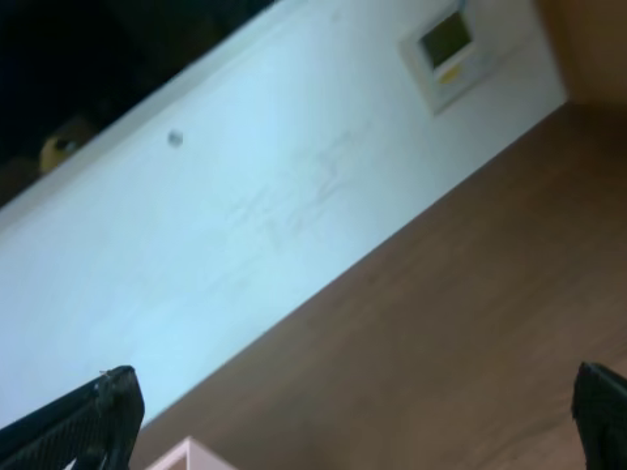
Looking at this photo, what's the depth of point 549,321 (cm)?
The depth is 42.5 centimeters.
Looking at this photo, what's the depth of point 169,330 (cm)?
The depth is 70.0 centimeters.
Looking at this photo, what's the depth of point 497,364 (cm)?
The depth is 42.6 centimeters.
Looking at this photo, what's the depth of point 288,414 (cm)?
The depth is 55.9 centimeters.
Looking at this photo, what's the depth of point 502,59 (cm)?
The depth is 66.0 centimeters.
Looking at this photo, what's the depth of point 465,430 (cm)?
The depth is 39.6 centimeters.
